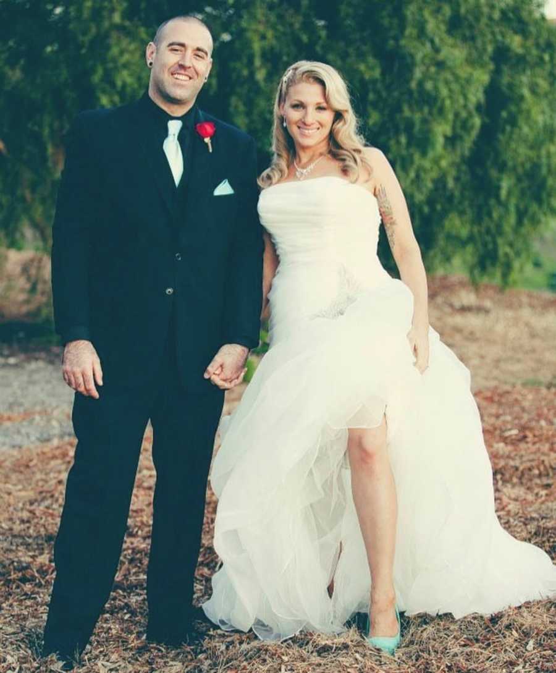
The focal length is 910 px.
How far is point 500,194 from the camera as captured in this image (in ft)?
32.5

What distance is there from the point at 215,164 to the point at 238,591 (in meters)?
1.49

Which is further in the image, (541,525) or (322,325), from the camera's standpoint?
(541,525)

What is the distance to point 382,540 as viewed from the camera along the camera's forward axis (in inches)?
121

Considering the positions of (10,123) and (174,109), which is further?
(10,123)

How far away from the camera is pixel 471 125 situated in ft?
29.5

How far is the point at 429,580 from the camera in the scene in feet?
10.8

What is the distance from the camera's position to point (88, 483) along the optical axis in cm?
307

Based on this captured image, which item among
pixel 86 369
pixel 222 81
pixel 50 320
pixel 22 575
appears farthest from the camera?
pixel 50 320

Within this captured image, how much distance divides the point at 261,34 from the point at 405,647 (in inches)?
255

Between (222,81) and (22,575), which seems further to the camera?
(222,81)

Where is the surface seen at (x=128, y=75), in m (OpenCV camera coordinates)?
(-1.31, -2.28, 7.98)

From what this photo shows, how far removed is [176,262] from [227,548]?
1.01 meters

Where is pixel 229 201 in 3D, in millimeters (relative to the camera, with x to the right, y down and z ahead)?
(-169, -470, 3189)

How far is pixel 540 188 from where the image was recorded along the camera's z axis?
33.9 feet

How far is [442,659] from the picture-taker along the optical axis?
9.96 feet

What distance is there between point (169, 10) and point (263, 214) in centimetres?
599

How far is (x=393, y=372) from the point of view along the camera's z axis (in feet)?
10.1

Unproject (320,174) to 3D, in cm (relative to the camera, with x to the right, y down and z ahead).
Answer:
(16, -61, 346)

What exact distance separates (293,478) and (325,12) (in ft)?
21.8

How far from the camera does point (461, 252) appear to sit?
1058cm

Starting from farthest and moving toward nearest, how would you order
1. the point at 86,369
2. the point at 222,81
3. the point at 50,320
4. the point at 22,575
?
the point at 50,320, the point at 222,81, the point at 22,575, the point at 86,369

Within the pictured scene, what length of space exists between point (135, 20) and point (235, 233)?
586 centimetres
